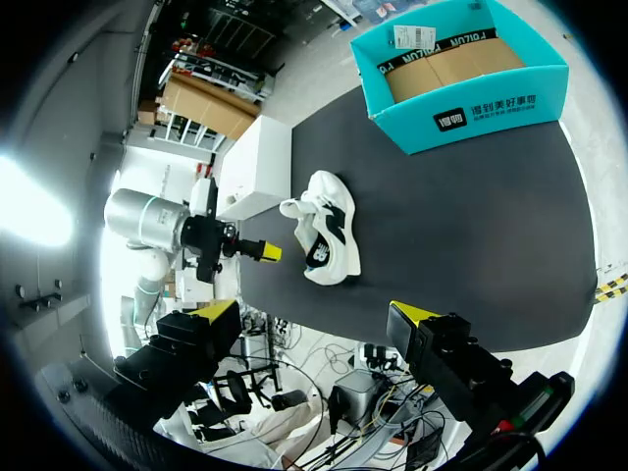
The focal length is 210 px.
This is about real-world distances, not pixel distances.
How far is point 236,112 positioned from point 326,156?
321.6 centimetres

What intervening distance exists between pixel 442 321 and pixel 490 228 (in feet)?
1.03

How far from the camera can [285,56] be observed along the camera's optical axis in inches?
111.43

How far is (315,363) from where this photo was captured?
151.1cm

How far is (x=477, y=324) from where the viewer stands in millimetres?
258

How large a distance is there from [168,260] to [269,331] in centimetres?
183.7

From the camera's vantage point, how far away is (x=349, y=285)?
48.1cm

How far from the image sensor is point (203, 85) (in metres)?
2.32

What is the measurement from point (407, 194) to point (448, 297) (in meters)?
0.22

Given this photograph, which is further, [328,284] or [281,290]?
[281,290]

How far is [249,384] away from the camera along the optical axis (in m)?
2.09

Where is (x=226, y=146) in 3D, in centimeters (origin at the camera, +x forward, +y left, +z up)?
(428.8, 210.4, 199.5)

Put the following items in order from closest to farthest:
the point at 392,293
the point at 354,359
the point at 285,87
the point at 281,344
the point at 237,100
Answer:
the point at 392,293
the point at 354,359
the point at 281,344
the point at 285,87
the point at 237,100

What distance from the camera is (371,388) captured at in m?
0.86

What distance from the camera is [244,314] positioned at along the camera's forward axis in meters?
2.18

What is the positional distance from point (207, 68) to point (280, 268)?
3.20 meters

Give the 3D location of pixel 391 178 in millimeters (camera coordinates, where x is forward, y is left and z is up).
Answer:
(428, -166, 118)

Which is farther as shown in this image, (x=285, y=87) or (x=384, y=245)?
(x=285, y=87)

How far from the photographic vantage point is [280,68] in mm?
2842

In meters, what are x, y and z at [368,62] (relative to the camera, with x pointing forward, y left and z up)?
(0.374, -0.130, 0.417)

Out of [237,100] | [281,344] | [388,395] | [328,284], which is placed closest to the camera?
[328,284]

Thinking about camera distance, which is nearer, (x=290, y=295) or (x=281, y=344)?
(x=290, y=295)

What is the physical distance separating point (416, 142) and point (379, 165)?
119 mm
